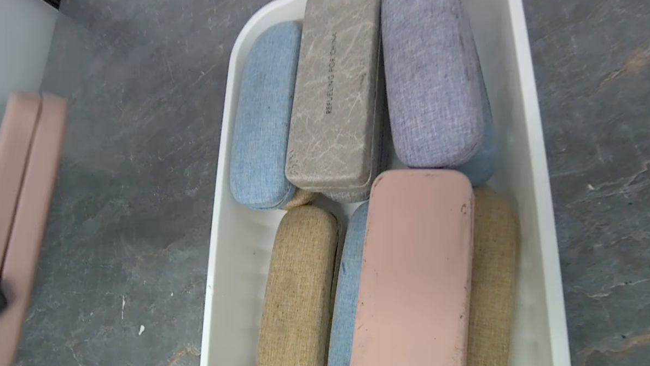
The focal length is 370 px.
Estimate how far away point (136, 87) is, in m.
0.540
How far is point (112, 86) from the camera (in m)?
0.568
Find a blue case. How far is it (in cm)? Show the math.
Pixel: (261, 187)
Endpoints: (261, 209), (268, 29)
Apparent size = √((268 − 261)² + (209 − 29)²) = 180 px
True size ≈ 15.3 cm
Depth = focal length × true size / apparent size = 370 × 15.3 / 180 = 31.4 cm
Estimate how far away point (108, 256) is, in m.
0.480
